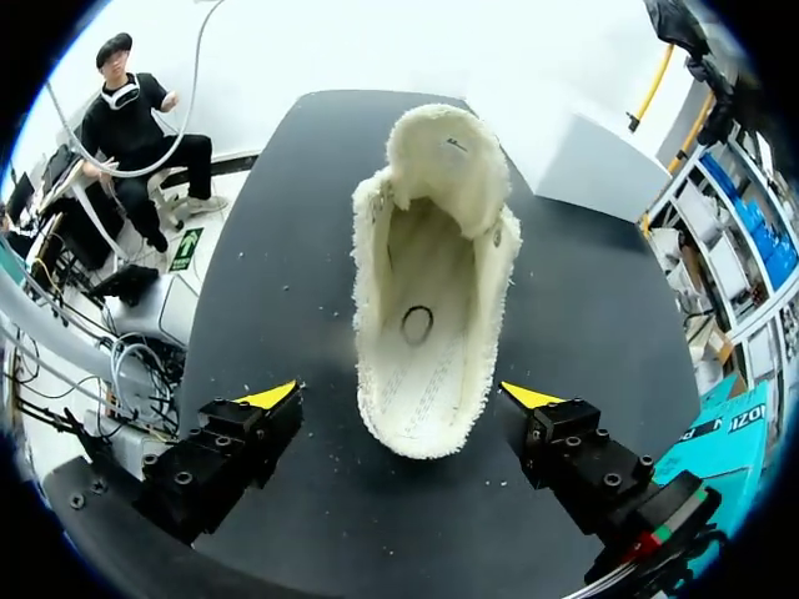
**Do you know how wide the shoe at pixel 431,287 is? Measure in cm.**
7.9 cm

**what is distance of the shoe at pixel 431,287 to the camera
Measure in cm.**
20.6 cm

